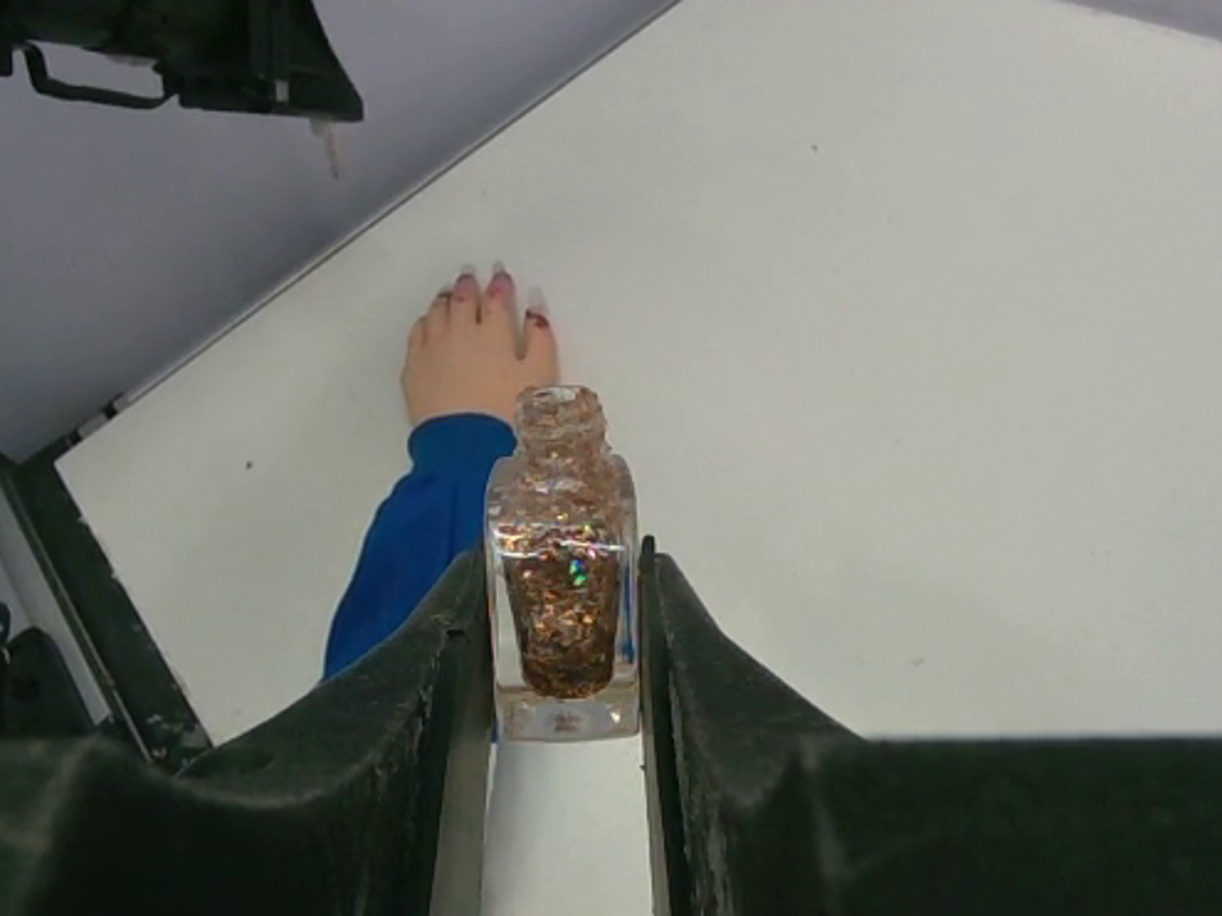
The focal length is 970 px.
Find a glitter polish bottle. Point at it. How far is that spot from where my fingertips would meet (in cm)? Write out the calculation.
Where the fingertips would meet: pixel (571, 575), depth ≈ 14.9 cm
Glitter polish bottle: pixel (559, 509), depth ≈ 12.4 cm
Forward = object depth − fingertip depth = 12.4 − 14.9 = -2.5 cm
Right of the fingertips ≈ -0.1 cm
Down from the fingertips ≈ -1.2 cm
Total distance = √(forward² + right² + down²) = √((-2.5)² + (-0.1)² + (-1.2)²) = 2.8 cm
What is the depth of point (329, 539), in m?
0.542
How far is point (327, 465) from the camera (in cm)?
57.7
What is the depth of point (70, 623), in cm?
55.9
